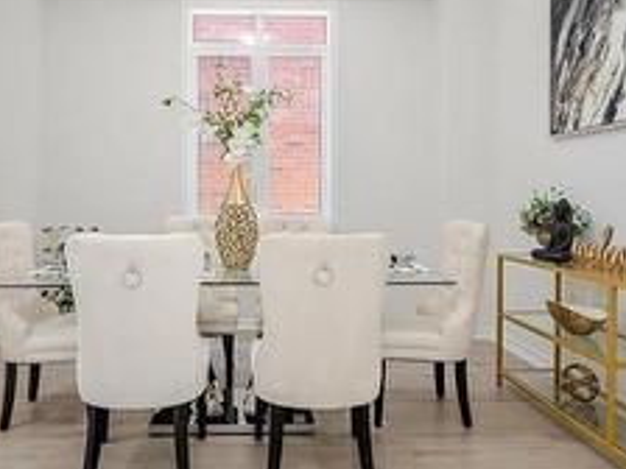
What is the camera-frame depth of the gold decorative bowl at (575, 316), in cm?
289.0
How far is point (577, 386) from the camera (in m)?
3.04
